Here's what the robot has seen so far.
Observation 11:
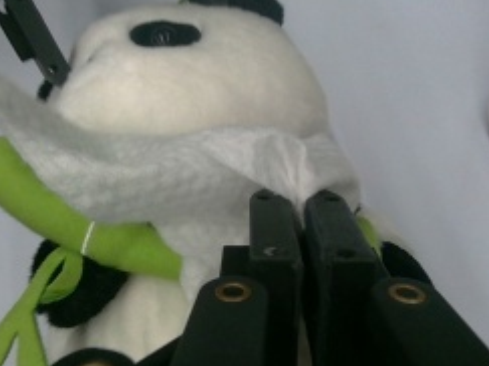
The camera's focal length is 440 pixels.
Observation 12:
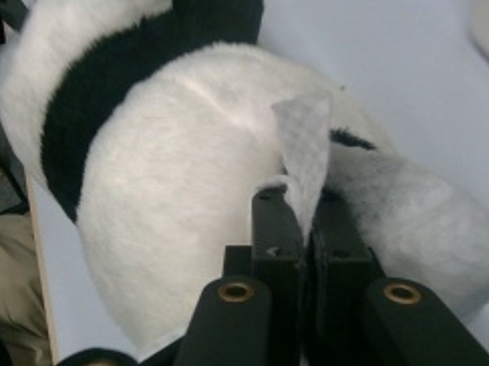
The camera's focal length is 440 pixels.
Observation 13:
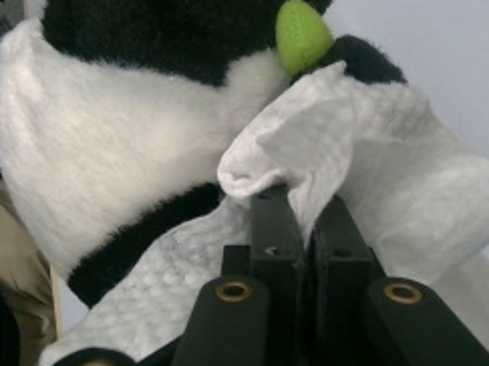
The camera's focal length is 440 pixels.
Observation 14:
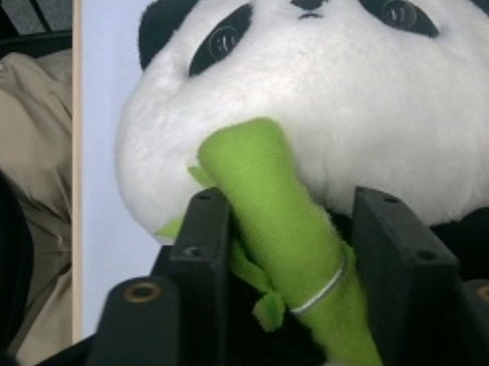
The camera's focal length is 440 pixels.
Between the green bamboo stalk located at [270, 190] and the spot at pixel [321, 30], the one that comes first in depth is the green bamboo stalk located at [270, 190].
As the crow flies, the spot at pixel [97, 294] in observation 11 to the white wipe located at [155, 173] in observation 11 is 4 cm.
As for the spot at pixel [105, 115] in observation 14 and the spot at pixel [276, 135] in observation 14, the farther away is the spot at pixel [105, 115] in observation 14.
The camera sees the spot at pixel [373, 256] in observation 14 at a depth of 9 cm.
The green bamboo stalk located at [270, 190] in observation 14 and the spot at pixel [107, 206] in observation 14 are 15 cm apart.
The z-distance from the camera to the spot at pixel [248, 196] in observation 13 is 11 cm.
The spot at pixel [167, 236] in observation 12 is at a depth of 11 cm.
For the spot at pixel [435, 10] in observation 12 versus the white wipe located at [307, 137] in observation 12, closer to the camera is the white wipe located at [307, 137] in observation 12.
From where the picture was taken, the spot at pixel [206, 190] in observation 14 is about 11 cm away.
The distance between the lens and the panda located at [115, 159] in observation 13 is 14 cm.
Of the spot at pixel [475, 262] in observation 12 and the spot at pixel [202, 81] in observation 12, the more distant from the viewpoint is the spot at pixel [202, 81] in observation 12.
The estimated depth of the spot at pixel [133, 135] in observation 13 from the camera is 14 cm.
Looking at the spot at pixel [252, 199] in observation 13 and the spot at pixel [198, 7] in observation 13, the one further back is the spot at pixel [198, 7] in observation 13.
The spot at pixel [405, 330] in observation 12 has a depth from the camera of 6 cm.
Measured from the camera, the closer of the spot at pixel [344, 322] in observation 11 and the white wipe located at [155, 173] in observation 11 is the spot at pixel [344, 322] in observation 11.
